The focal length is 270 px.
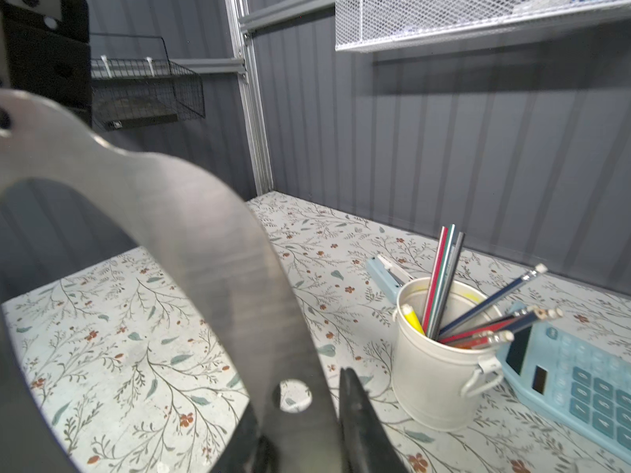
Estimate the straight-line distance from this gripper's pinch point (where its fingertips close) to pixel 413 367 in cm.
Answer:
20.8

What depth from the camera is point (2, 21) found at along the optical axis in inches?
3.80

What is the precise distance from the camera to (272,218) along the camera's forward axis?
0.74 m

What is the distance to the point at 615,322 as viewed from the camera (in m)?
0.38

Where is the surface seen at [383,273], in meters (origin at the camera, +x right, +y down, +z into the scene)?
(0.115, 0.059, 0.459)

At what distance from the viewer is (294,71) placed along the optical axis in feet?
2.35

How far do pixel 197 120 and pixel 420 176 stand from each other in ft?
2.05

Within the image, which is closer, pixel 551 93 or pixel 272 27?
pixel 551 93

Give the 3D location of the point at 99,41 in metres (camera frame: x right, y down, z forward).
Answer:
(-0.465, -0.393, 0.554)

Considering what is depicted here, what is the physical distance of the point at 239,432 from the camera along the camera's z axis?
65 millimetres

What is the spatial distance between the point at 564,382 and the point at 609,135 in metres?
0.34

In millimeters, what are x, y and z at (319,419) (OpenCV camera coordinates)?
(1, 41, 65)

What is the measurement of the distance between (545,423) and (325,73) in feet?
2.31

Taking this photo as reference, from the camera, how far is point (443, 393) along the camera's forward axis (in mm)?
254

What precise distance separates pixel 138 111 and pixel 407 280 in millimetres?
618

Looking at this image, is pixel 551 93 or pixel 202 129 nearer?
pixel 551 93

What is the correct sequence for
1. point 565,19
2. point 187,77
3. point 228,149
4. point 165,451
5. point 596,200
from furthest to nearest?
point 228,149, point 187,77, point 596,200, point 565,19, point 165,451

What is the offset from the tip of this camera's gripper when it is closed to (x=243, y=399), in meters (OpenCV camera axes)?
(-0.085, 0.135, 0.226)

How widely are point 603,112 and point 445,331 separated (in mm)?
382

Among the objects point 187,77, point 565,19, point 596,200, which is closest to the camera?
point 565,19

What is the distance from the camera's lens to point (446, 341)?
288 mm

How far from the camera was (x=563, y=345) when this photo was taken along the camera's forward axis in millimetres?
326

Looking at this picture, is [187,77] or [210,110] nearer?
[187,77]

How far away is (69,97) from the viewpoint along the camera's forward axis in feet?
0.41

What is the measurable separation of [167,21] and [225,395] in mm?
793

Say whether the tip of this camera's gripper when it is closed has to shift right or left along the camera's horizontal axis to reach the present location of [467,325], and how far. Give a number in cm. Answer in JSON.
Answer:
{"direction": "right", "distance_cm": 16.1}

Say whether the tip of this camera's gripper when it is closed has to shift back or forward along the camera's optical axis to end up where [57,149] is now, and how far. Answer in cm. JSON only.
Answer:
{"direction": "back", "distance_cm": 4.2}
